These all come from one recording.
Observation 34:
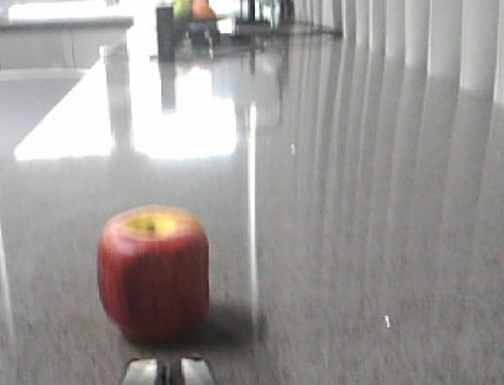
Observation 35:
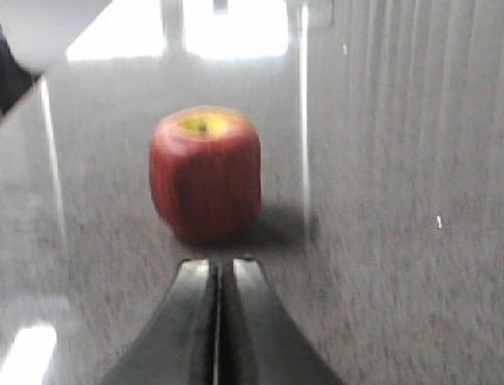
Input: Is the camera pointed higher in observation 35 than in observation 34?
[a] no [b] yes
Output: a
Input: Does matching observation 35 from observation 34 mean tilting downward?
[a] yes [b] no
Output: a
